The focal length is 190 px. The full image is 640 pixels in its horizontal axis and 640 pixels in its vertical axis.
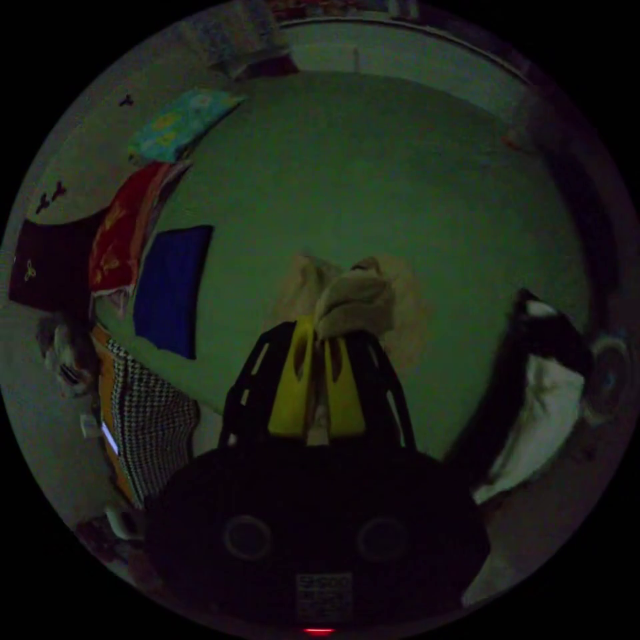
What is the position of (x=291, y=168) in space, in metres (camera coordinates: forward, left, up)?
(0.434, 0.089, 0.465)

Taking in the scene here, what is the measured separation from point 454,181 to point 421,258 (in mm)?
299

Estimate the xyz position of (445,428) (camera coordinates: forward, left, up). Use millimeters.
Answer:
(365, -305, -251)

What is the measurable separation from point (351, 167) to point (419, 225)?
251 mm

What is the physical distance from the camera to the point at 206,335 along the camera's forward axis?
465 millimetres

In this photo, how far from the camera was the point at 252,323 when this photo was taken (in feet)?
1.446

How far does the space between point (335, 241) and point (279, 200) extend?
8.24 inches

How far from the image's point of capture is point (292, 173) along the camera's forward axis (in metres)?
0.432

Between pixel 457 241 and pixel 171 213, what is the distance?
0.953m

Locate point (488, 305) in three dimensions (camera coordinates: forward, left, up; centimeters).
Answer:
(34.0, -39.5, 4.9)

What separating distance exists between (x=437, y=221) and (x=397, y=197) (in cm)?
11.6

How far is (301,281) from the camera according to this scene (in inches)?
16.29

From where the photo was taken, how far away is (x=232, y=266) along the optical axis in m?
0.450

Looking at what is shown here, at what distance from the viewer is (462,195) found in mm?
350

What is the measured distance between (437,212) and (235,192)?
584 millimetres

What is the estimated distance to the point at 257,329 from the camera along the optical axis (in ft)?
1.440

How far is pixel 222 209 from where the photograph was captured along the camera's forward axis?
46.6 centimetres

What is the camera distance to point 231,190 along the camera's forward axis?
466 millimetres
